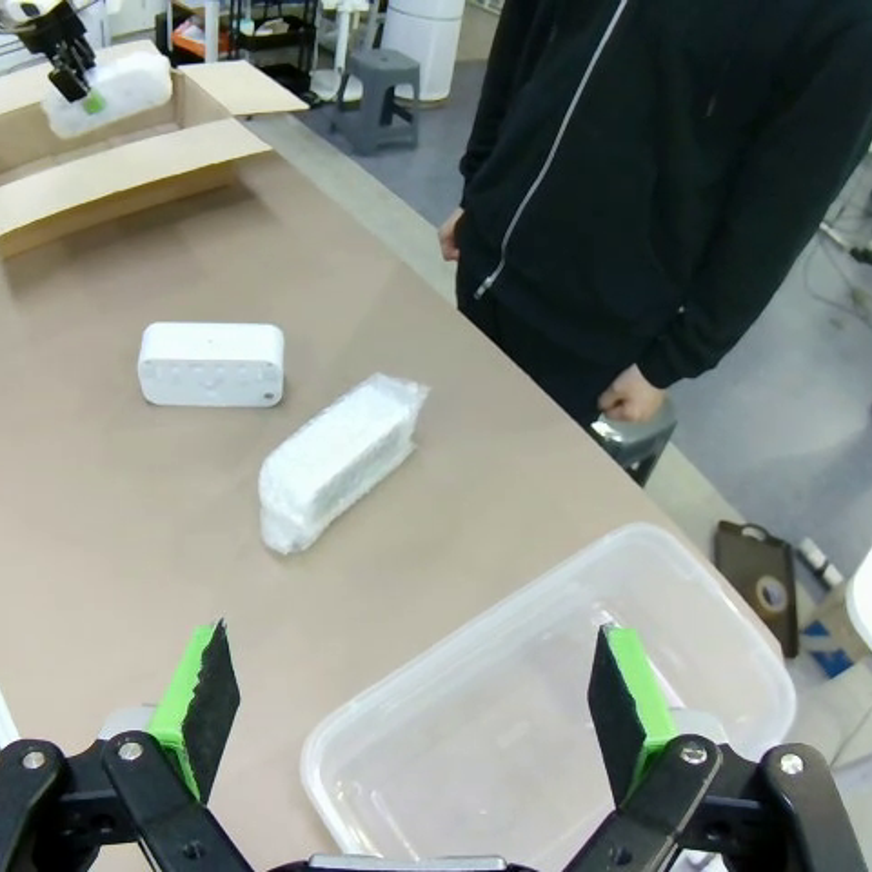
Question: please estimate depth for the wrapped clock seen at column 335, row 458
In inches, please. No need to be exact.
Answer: 20 in

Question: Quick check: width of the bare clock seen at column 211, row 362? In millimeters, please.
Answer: 79 mm

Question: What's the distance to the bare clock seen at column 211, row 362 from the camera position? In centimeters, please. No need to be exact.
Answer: 58 cm

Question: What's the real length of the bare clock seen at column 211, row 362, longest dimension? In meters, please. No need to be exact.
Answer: 0.13 m

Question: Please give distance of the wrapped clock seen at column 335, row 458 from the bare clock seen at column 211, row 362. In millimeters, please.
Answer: 158 mm

